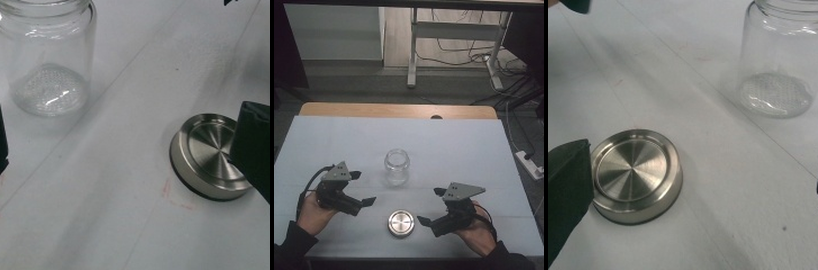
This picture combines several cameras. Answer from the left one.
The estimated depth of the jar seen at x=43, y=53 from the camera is 16.9 cm.
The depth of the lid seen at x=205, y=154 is 20.5 cm.
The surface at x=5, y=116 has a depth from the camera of 20.7 cm.
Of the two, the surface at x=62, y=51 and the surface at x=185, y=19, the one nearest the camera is the surface at x=62, y=51.
